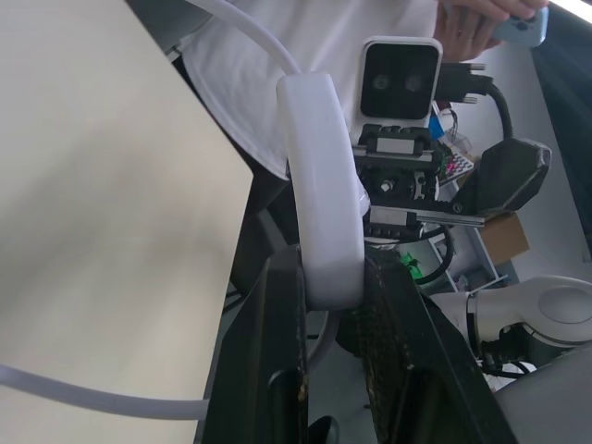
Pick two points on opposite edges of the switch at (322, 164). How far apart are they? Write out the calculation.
Physical size ≈ 6.1 cm
Endpoints: (309, 73), (344, 308)
Apparent size = sqrt((344 - 309)^2 + (308 - 73)^2) = 238 px
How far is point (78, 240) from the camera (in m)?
0.286
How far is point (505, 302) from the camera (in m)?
0.332
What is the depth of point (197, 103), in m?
0.632
